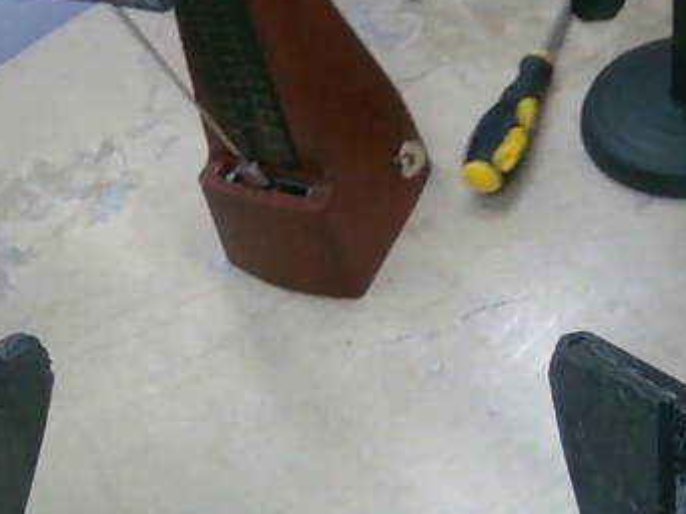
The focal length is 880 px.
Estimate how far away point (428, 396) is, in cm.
41.2
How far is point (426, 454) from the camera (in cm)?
39.4
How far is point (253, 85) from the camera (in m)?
0.394
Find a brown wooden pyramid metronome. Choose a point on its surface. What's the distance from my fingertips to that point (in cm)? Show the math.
Where the fingertips would meet: pixel (299, 348), depth: about 15.0 cm
Brown wooden pyramid metronome: pixel (313, 185), depth: about 42.6 cm
Ahead = object depth - fingertip depth = 42.6 - 15.0 = 27.6 cm
Right of the fingertips: about 0.4 cm
Down from the fingertips: about -5.1 cm
Total distance = sqrt(ahead^2 + right^2 + down^2) = sqrt(27.6^2 + 0.4^2 + (-5.1)^2) = 28.1 cm
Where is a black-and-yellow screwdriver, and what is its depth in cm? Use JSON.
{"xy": [502, 133], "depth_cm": 46.3}
